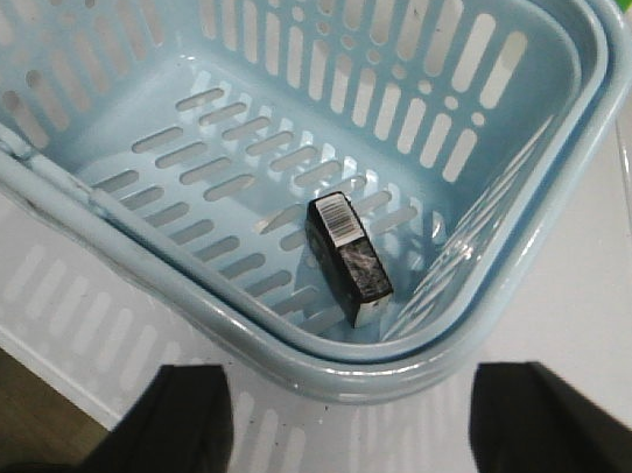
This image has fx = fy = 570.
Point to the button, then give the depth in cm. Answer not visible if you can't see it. not visible
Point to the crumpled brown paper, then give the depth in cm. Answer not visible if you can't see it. not visible
